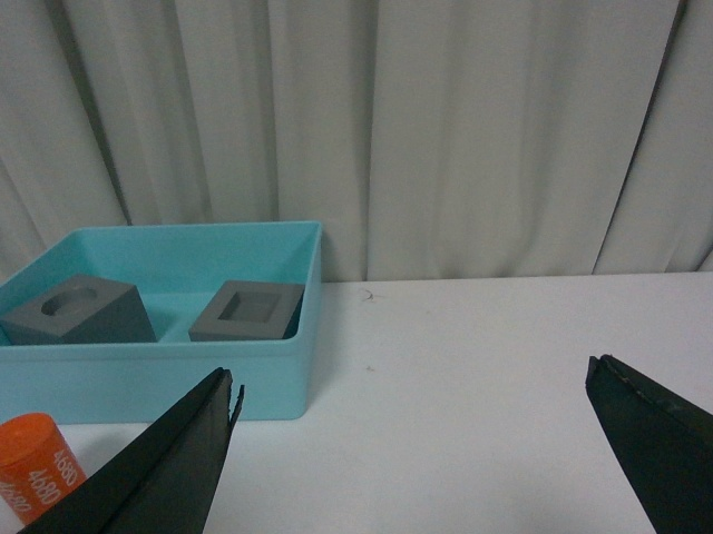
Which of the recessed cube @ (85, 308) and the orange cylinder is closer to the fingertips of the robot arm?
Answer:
The orange cylinder
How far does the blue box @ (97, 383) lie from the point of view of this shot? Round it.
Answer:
~38 cm
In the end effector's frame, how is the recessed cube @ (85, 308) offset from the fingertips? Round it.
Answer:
Left: 28 cm, down: 18 cm, forward: 28 cm
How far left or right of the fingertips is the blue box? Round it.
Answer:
Left: 24 cm
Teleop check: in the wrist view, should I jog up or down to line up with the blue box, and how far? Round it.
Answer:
Down: 21 cm
